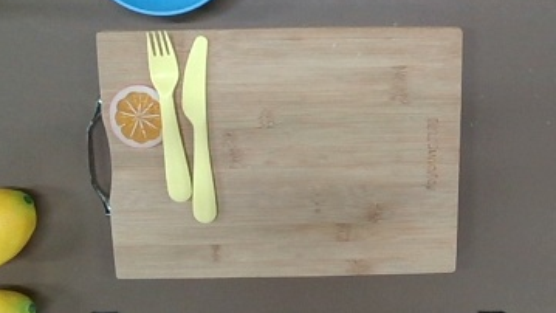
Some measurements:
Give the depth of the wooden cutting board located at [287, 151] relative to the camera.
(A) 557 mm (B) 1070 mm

(A)

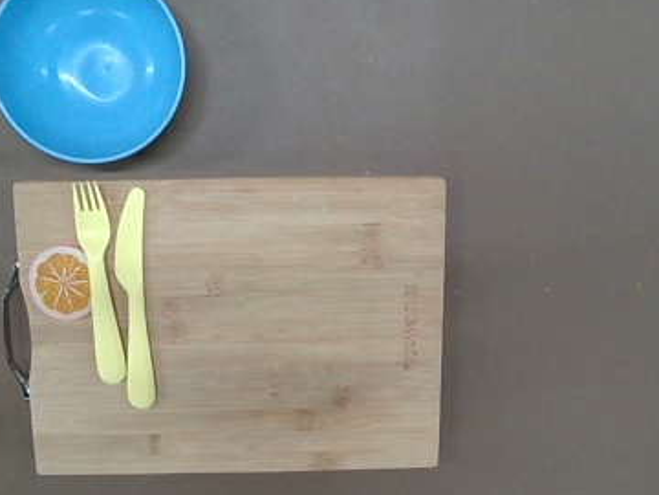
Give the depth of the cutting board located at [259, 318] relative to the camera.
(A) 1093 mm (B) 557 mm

(B)

